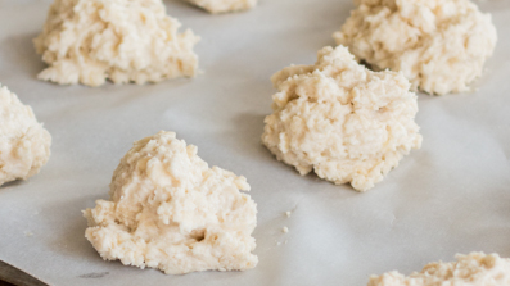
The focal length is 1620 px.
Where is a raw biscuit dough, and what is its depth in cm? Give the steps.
Position in the image: (174, 212)
Edge pixels: (98, 200), (253, 230)
Size in pixels = sqrt((253 - 98)^2 + (230 - 200)^2) = 158 px
Physical size ≈ 5.7 cm
Distance = focal length * physical size / size in pixels = 1620 * 5.7 / 158 = 58.4 cm
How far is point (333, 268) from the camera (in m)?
0.59
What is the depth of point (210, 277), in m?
0.58
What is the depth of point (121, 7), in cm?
66.7
